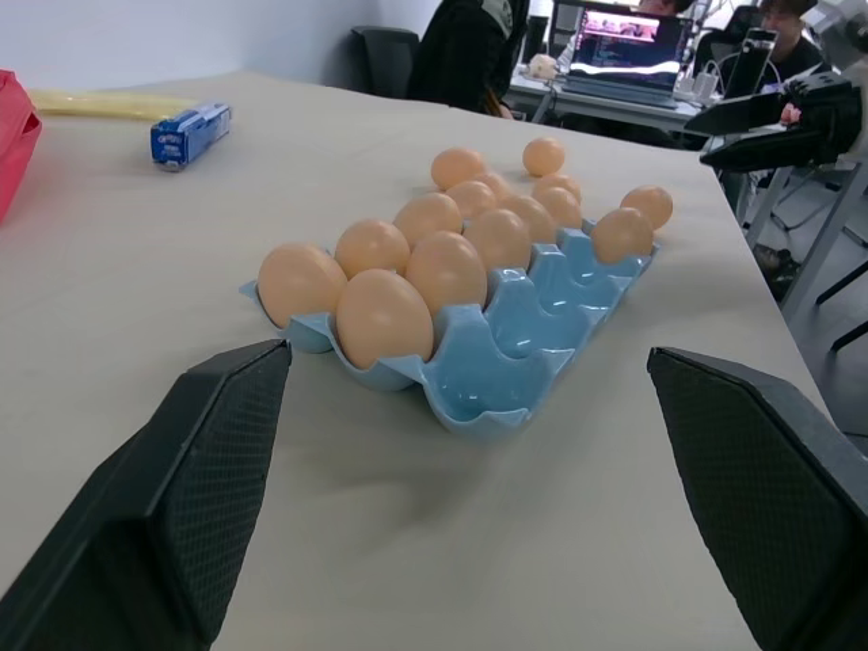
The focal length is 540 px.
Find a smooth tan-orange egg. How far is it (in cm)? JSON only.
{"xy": [621, 233], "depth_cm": 32.8}
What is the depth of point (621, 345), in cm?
29.0
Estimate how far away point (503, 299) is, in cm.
23.8
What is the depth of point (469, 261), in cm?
23.4
